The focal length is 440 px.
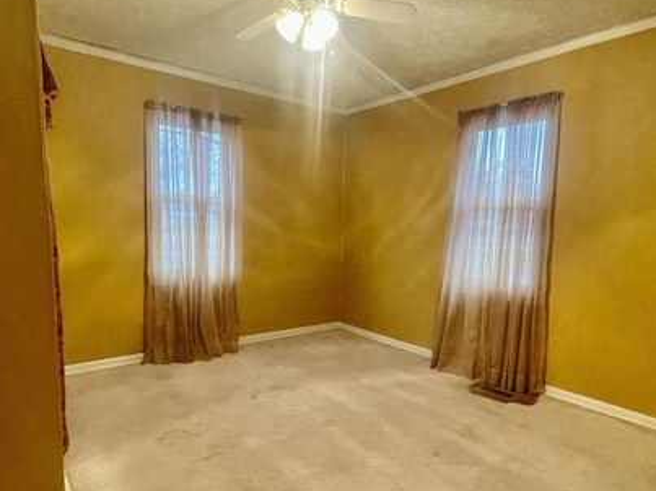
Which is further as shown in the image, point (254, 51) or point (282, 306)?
point (282, 306)

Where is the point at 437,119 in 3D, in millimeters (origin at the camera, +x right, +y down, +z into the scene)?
(976, -1102, 4053)

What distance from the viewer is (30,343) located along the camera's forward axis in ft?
5.39

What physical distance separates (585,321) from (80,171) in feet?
12.7

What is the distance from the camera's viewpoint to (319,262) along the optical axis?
492cm

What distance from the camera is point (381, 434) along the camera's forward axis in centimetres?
250

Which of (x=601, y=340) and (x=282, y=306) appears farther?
(x=282, y=306)

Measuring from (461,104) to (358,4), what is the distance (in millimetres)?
1898

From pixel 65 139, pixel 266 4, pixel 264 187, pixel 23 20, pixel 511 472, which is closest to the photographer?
pixel 23 20

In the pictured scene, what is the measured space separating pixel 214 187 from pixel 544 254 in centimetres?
277

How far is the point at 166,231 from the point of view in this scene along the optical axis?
3732 millimetres

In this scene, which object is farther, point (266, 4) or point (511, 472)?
point (266, 4)

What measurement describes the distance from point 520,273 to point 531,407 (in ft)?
3.18

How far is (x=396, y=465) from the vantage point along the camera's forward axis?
7.10 feet

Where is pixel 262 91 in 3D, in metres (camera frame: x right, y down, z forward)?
(-0.64, -1.46, 4.40)

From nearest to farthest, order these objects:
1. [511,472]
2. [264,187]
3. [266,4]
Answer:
[511,472]
[266,4]
[264,187]

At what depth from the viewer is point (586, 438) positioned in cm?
250

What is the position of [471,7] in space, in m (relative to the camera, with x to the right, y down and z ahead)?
(0.83, -1.36, 2.69)

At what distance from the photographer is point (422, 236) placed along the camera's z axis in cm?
419

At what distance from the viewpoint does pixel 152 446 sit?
2308 millimetres

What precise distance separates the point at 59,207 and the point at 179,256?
0.96 meters

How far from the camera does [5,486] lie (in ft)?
5.27

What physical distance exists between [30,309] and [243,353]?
8.43ft
